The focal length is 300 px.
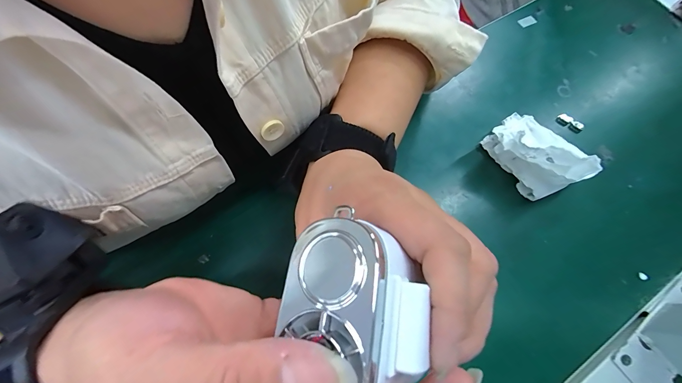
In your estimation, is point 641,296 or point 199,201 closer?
point 199,201

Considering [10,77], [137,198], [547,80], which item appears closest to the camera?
[10,77]

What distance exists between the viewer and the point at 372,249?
0.10 meters

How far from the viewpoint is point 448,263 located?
0.345ft

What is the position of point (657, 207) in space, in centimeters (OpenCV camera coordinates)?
(29.5, 1.5, 27.9)

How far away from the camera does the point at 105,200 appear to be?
150 millimetres

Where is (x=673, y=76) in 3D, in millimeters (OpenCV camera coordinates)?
(373, -129, 336)

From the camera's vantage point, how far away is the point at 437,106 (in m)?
0.31

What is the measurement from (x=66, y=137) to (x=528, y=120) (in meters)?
0.33

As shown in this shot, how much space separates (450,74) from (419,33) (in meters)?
0.05

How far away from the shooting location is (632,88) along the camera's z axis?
32.3 centimetres

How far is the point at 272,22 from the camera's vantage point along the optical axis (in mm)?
154

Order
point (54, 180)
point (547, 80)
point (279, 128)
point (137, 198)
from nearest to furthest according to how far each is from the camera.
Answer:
1. point (54, 180)
2. point (137, 198)
3. point (279, 128)
4. point (547, 80)

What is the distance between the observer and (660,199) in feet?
0.93

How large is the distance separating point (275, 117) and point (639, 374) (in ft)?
1.05

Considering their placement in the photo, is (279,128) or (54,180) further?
(279,128)

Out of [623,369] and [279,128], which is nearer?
[279,128]

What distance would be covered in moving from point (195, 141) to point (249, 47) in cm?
5.8

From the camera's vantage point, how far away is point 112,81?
0.13 m

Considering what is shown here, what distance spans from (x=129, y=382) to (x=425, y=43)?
0.813 ft

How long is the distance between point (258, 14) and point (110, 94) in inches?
3.10

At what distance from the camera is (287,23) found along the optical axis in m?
0.15

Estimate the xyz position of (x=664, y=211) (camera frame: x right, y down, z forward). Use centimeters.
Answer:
(29.9, 1.9, 27.6)
